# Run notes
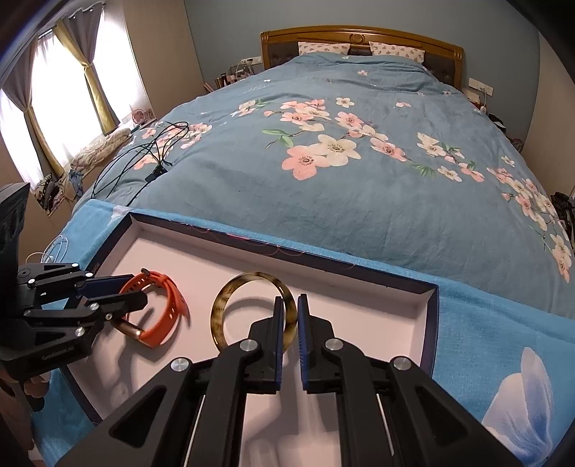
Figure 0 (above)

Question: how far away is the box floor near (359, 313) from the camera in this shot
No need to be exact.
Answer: 141 mm

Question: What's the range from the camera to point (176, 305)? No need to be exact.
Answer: 148 mm

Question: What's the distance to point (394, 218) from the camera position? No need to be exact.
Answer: 279 mm

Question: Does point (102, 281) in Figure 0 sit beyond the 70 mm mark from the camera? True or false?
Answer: True

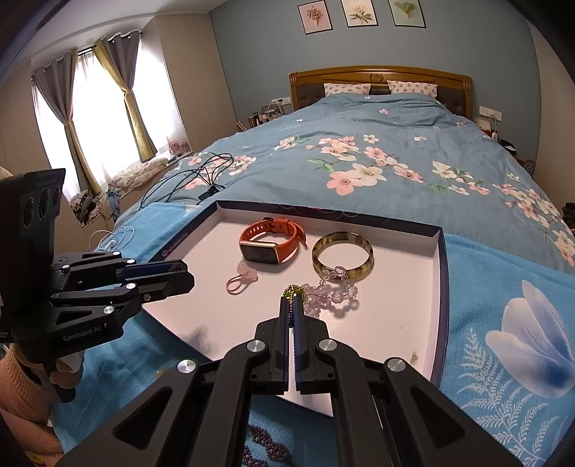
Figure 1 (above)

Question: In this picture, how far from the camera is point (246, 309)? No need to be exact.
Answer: 194 mm

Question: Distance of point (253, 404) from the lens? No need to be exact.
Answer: 128 mm

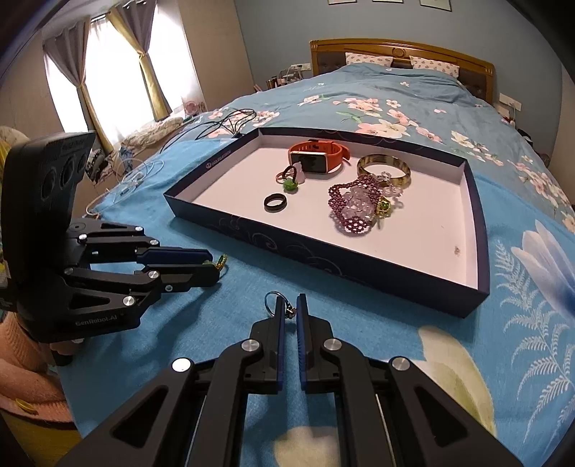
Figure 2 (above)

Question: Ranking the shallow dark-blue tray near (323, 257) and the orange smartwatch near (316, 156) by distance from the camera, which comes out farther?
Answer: The orange smartwatch

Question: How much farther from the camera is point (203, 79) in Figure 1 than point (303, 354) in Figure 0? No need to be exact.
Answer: 1810 mm

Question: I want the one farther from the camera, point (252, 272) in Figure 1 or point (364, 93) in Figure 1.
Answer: Point (364, 93) in Figure 1

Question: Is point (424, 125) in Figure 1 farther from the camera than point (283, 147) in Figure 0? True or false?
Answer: True

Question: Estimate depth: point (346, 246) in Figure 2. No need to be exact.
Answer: 164 mm

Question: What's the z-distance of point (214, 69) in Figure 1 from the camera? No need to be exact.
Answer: 1937 mm

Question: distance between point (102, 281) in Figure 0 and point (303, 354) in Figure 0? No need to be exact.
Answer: 176 mm

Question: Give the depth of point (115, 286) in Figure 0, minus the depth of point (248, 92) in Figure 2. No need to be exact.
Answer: -2147 mm

